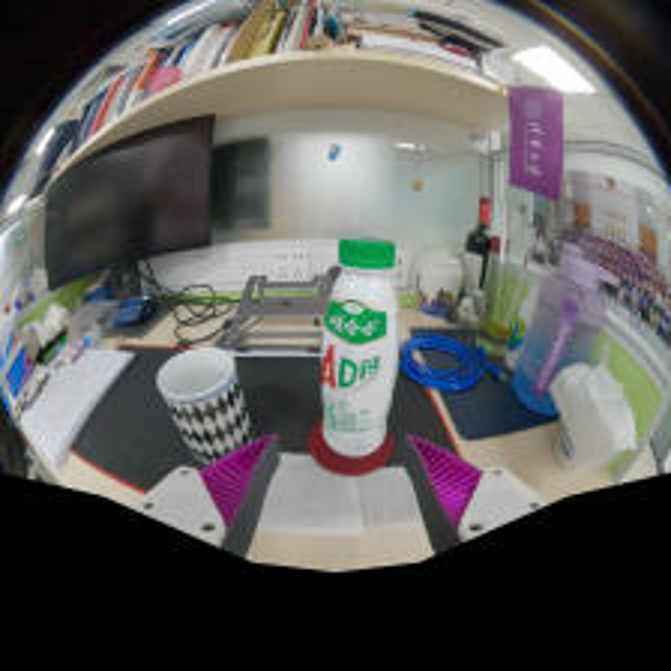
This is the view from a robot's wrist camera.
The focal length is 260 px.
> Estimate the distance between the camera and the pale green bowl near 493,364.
No pale green bowl in view, so I can't say.
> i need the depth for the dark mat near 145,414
Close to 266 millimetres.
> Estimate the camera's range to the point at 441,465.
Estimated at 104 millimetres.
